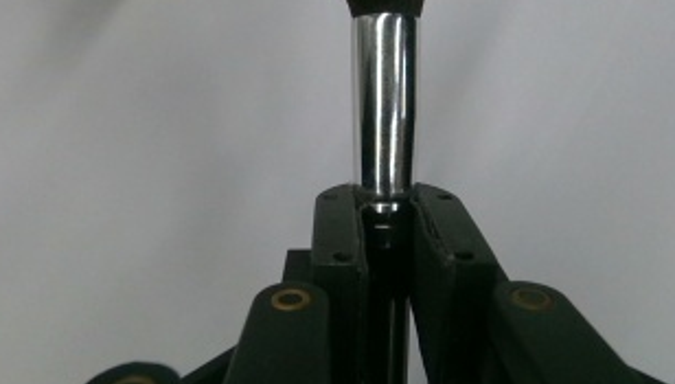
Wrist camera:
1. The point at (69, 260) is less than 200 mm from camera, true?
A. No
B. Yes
B
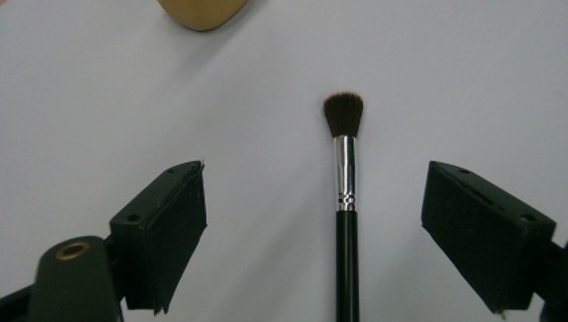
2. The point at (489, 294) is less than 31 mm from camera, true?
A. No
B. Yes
A
